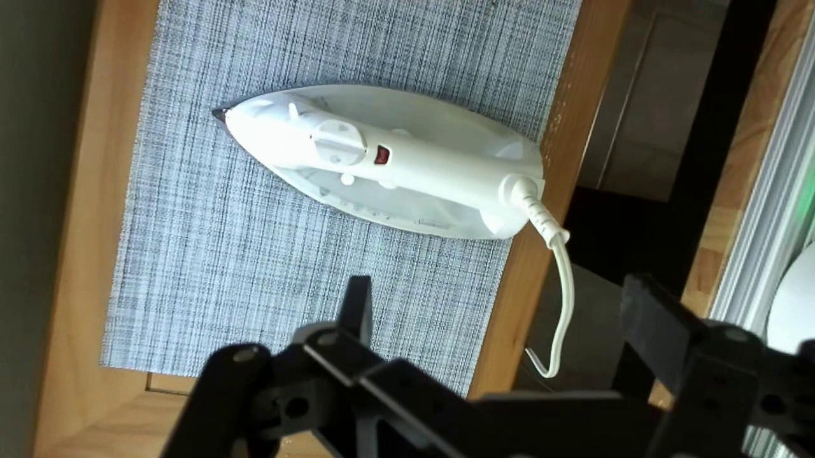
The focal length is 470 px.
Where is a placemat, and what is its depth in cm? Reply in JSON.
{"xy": [242, 255], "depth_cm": 39.6}
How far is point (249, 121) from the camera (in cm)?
32.9
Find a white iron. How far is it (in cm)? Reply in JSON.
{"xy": [386, 151], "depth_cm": 27.8}
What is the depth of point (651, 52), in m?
1.093
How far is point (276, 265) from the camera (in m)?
0.403
